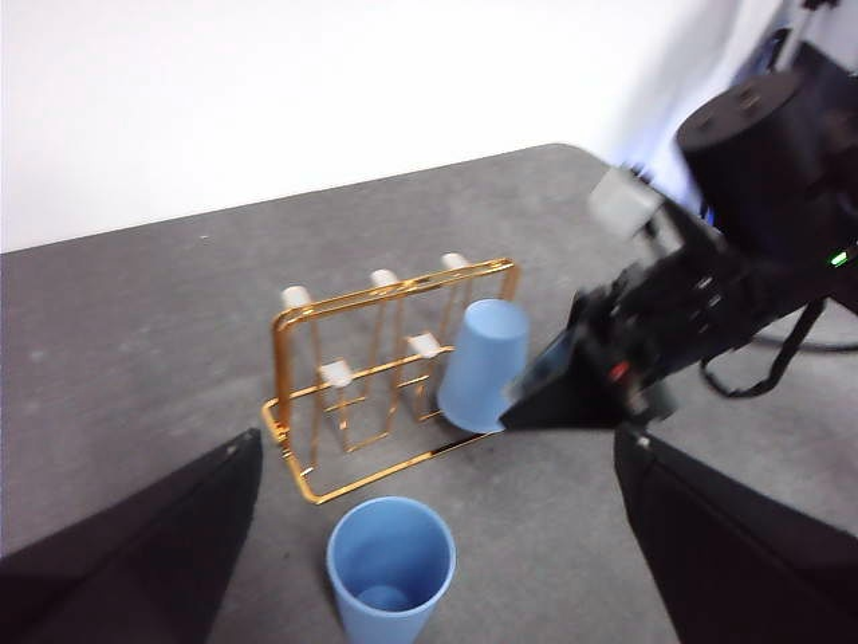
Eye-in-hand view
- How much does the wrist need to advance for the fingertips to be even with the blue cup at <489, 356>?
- 37.0 cm
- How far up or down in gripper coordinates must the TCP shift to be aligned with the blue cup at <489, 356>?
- Down by 14.0 cm
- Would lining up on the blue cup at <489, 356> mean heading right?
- Yes
